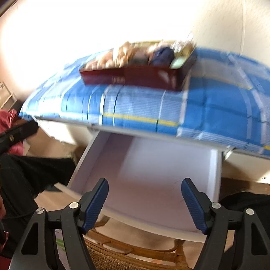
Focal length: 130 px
Depth reading at the surface at [154, 181]? 0.394 meters.
Identify the one closer to the camera: the surface at [103, 76] or the surface at [184, 161]. The surface at [103, 76].
quick q: the surface at [145, 197] under 0.8 meters from the cam? Yes.
which of the surface at [95, 209] and the surface at [119, 207] does the camera see from farther away The surface at [119, 207].
